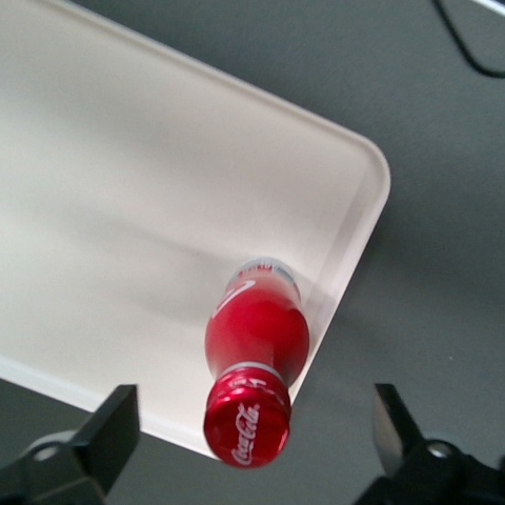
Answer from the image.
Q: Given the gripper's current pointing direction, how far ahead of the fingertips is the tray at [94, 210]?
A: 14.4 centimetres
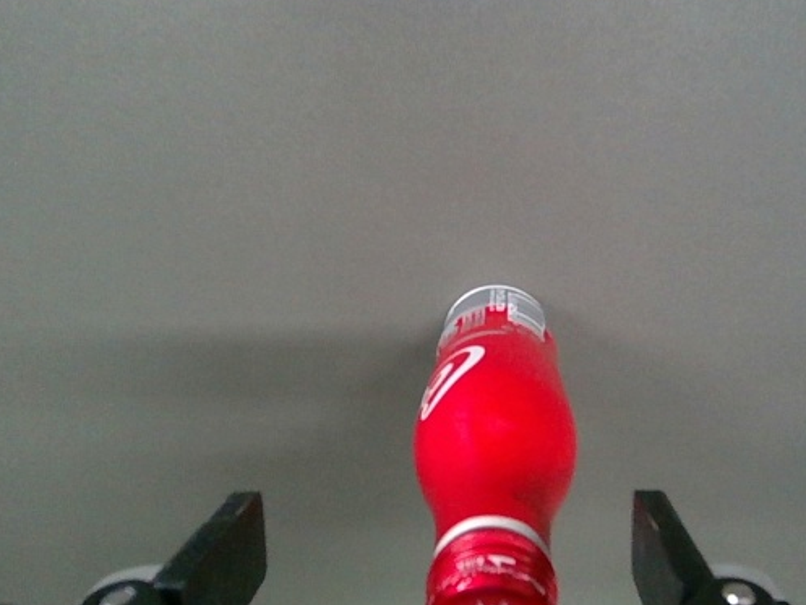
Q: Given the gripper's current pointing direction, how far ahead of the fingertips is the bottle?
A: 0.6 centimetres
